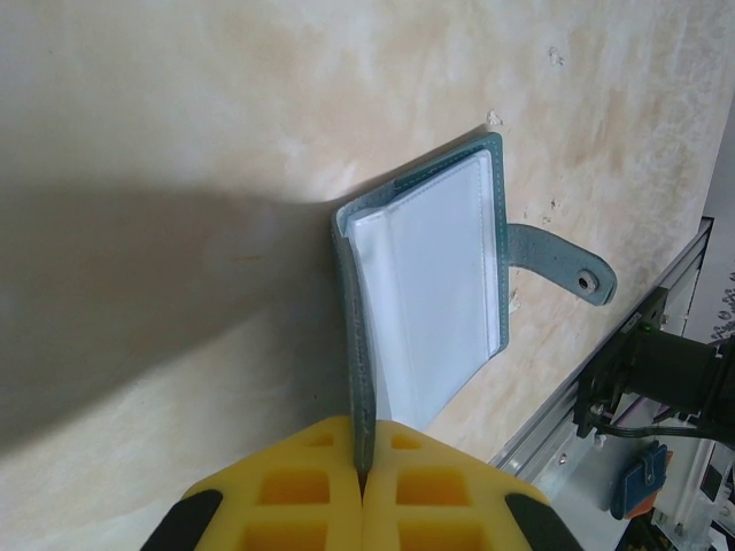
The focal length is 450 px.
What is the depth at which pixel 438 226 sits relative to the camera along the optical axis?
0.503ft

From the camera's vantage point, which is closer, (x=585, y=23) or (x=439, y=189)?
(x=439, y=189)

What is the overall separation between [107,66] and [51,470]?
0.271 ft

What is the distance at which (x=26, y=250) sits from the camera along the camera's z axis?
81mm

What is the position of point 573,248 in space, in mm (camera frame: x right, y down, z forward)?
(78, -11, 164)

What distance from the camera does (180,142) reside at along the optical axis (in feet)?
0.313

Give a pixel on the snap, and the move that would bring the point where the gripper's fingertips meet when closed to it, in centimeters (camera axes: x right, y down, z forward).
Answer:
[586,281], offset (8.2, -3.3, 7.1)

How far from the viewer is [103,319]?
9.4cm

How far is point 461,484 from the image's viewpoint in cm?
6.9

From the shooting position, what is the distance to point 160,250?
9.8cm

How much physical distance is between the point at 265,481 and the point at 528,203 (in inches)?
7.31

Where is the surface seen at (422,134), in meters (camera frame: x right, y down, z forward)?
(0.020, -0.047, 0.148)

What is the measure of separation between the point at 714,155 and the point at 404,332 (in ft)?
1.745

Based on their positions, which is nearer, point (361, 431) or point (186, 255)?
point (361, 431)

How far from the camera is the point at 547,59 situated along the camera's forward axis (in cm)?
19.1

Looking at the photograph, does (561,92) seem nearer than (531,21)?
No

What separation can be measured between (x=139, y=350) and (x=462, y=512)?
0.077 m

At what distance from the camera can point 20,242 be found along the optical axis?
0.080 meters
